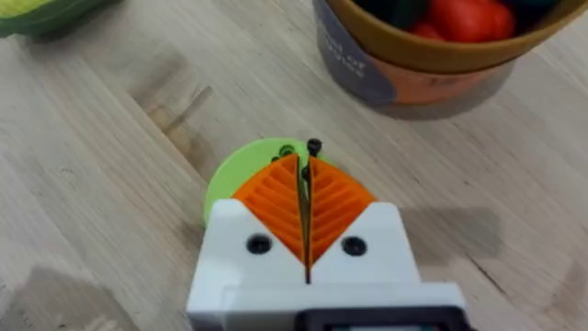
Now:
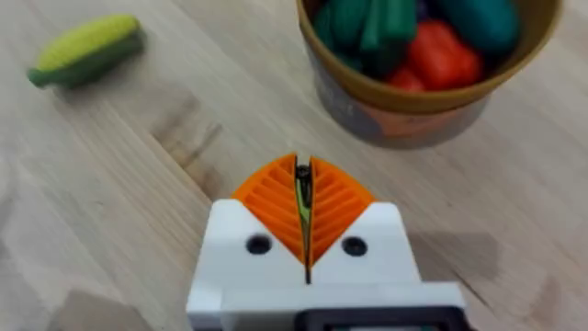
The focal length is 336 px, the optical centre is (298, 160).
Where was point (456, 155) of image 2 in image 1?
[474, 128]
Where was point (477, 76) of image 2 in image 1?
[511, 33]
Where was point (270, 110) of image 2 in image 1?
[267, 72]
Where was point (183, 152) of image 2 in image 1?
[166, 116]
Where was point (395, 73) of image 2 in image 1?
[415, 27]
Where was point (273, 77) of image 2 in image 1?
[271, 34]
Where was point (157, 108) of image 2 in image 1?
[137, 65]
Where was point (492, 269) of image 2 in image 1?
[511, 255]
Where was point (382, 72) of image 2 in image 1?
[400, 23]
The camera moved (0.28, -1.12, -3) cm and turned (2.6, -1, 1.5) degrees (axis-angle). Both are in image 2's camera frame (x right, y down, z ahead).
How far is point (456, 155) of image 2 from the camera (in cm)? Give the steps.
Match in image 1: (474, 128)
Lens distortion: small
With the camera's turn undone = (474, 128) rotated by (-2.6, 1, -1.5) degrees = (480, 138)
Parallax in x = 480 - 456 = 24 px
Pixels from centre = 480 - 298 = 182 px
Depth = (focal length * move right - pixels from centre * move ahead) / parallax = (336 * 0.28 - 182 * (-3)) / 24 = (94.08 - (-546)) / 24 = 640.08 / 24 = 26.7 cm
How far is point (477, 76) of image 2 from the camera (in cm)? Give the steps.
Match in image 1: (511, 33)
Lens distortion: small
With the camera's turn undone = (511, 33) rotated by (-2.6, 1, -1.5) degrees = (513, 43)
Parallax in x = 513 - 477 = 36 px
Pixels from centre = 513 - 298 = 215 px
Depth = (focal length * move right - pixels from centre * move ahead) / parallax = (336 * 0.28 - 215 * (-3)) / 36 = (94.08 - (-645)) / 36 = 739.08 / 36 = 20.5 cm
